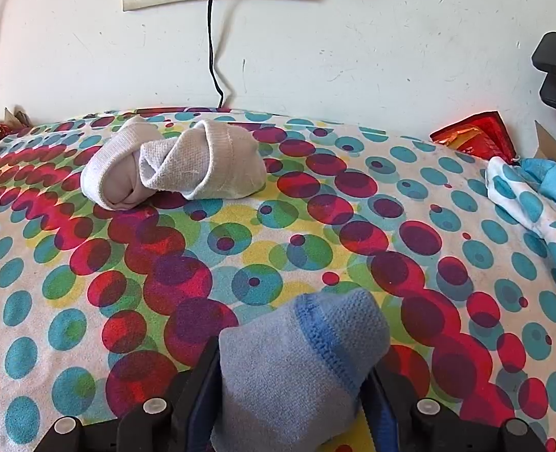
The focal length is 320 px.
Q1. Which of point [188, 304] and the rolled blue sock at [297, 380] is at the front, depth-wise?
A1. The rolled blue sock at [297, 380].

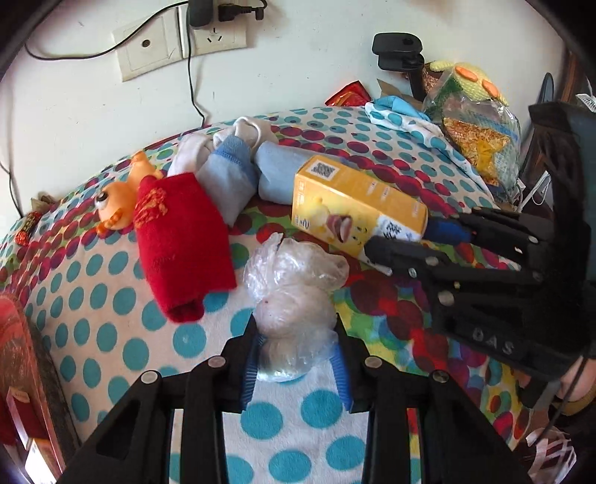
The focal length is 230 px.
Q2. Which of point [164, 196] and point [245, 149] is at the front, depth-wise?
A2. Point [164, 196].

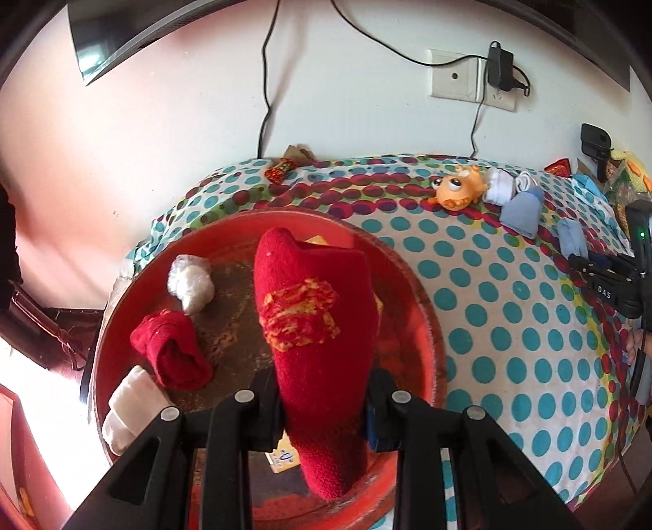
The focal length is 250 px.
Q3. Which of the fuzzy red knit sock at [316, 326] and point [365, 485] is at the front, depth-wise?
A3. The fuzzy red knit sock at [316, 326].

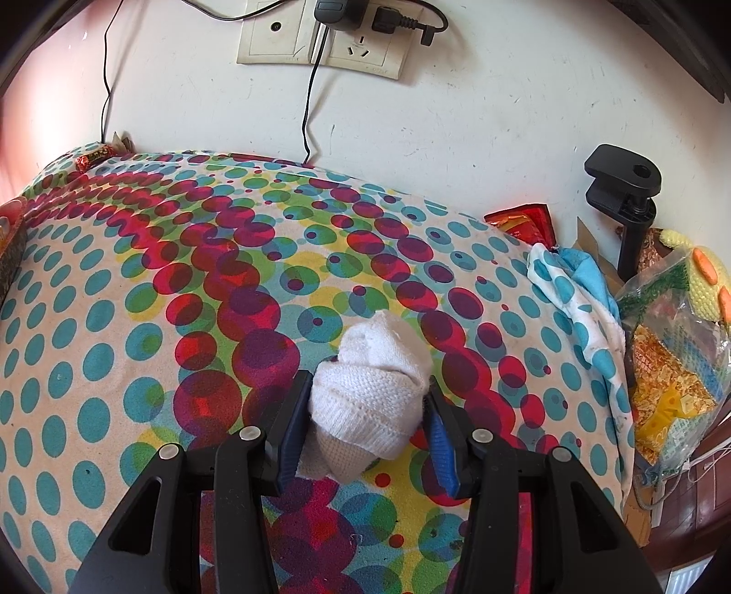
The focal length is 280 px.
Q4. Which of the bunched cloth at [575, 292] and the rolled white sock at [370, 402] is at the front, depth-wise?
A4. The rolled white sock.

